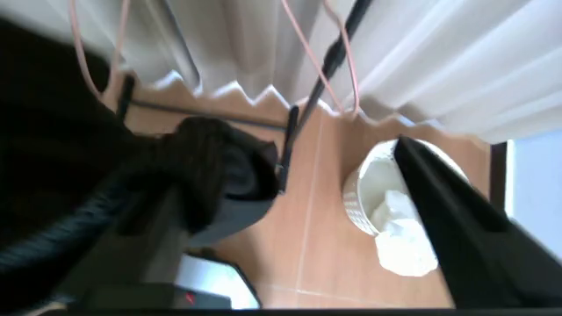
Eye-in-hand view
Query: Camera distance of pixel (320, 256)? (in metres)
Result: 1.240
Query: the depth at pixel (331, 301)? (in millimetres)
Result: 1214
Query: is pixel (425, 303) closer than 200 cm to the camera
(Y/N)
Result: Y
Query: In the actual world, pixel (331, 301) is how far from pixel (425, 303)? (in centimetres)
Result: 42.2
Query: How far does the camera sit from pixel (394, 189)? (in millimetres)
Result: 1276
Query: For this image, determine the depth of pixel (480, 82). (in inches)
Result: 35.8
